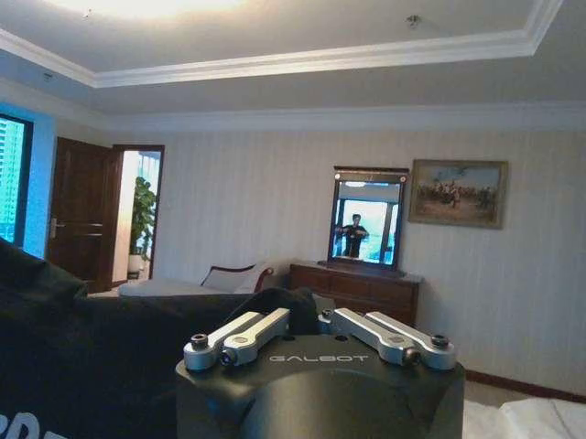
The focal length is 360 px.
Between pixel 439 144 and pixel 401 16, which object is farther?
pixel 439 144

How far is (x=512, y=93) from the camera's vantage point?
114.95 inches

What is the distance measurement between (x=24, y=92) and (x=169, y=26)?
2.606m

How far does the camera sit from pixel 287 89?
3315 millimetres

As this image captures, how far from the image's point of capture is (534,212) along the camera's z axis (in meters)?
3.063

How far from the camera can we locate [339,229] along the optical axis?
145.44 inches

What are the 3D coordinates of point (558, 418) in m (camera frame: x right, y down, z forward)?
(0.967, 0.710, 1.278)

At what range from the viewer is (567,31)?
6.594 ft

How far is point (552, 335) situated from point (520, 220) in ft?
3.250

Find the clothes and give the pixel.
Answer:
[72, 367]

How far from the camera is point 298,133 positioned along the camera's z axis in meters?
3.929

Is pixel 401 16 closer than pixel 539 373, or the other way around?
pixel 401 16

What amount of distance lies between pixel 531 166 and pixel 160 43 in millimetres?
3286

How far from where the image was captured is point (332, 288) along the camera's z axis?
3232mm

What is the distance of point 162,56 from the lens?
3110mm

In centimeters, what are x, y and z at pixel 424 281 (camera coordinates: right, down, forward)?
(128.5, 57.1, 339.0)

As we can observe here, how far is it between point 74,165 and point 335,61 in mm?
3585

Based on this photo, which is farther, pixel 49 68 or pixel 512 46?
pixel 49 68
